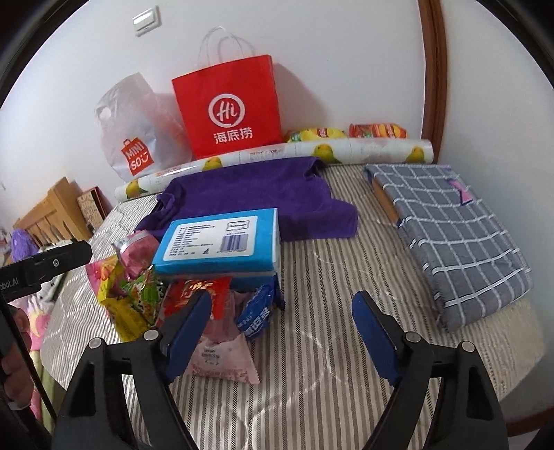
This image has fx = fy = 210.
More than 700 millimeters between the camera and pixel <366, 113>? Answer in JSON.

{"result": false}

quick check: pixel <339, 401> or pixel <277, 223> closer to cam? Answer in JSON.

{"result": "pixel <339, 401>"}

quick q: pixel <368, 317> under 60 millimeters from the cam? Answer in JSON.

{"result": false}

